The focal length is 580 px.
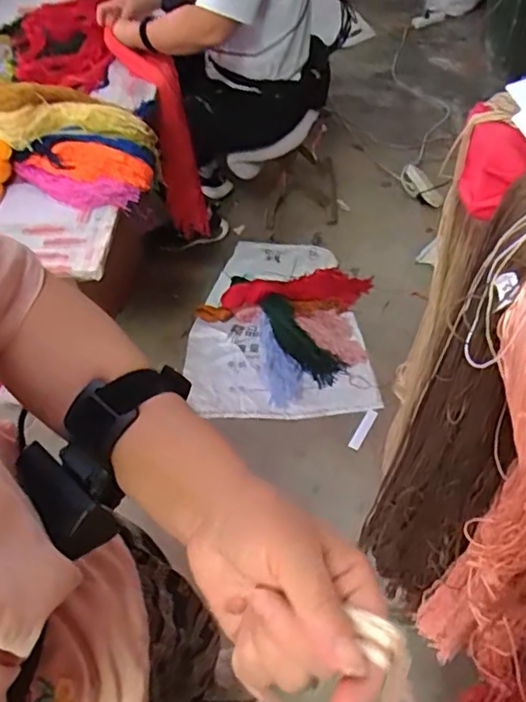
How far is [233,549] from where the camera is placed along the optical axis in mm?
252

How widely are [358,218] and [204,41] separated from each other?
92.5cm

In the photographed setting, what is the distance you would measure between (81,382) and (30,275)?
7.4 centimetres

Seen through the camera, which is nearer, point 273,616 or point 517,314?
point 273,616

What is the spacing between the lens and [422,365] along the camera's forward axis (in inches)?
23.94

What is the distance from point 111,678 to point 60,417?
0.531ft

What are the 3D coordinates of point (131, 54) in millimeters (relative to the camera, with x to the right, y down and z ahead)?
(-300, -680, 1327)

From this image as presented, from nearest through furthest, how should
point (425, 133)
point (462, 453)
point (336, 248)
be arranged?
point (462, 453) → point (336, 248) → point (425, 133)

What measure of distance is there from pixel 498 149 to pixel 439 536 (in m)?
0.380

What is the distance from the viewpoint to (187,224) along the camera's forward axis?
1.720m

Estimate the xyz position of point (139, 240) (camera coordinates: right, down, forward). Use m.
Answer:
(-0.390, -0.352, 1.833)

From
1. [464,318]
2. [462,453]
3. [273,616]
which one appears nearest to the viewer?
[273,616]

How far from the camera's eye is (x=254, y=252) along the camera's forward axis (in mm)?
1839

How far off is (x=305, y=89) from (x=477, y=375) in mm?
1334

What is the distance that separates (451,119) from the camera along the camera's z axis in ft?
7.858

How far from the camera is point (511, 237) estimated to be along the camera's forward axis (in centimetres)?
34.4

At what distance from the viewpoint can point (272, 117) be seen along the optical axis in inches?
59.70

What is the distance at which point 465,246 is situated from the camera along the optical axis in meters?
0.468

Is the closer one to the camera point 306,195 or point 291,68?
point 291,68

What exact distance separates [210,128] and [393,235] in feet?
2.330

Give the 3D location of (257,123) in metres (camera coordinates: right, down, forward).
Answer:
(-0.014, -0.599, 1.524)

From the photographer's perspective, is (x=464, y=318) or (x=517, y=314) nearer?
(x=517, y=314)

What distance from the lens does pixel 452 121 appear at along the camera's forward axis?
2.404 m
